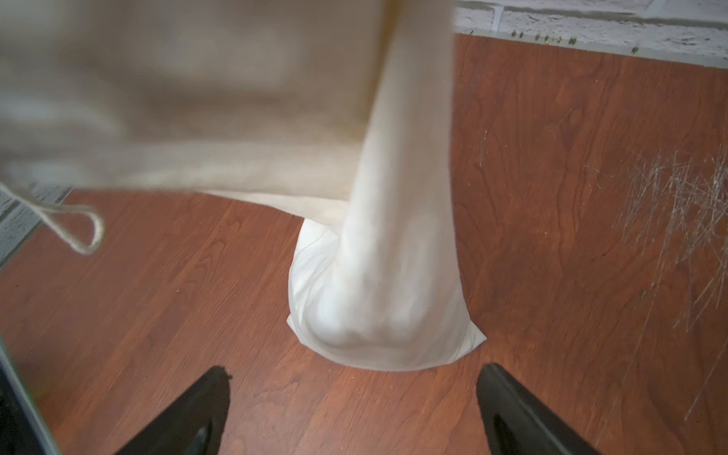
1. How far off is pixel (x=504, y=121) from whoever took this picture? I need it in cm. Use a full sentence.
Seen from the camera, pixel (x=504, y=121) lies at a depth of 34.6 cm.
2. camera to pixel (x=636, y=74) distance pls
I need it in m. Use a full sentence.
Pixel (x=636, y=74) sits 0.336 m from the camera.
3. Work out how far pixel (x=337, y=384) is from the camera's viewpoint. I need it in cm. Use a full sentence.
Pixel (x=337, y=384) appears at a camera distance of 26.5 cm.
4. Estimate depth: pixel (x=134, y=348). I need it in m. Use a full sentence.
The distance from the camera to pixel (x=134, y=348) is 0.324 m.
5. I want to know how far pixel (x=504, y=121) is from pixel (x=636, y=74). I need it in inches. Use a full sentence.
A string stretched from pixel (x=504, y=121) to pixel (x=636, y=74) would measure 6.2 in.
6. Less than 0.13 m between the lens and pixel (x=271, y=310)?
Nope.
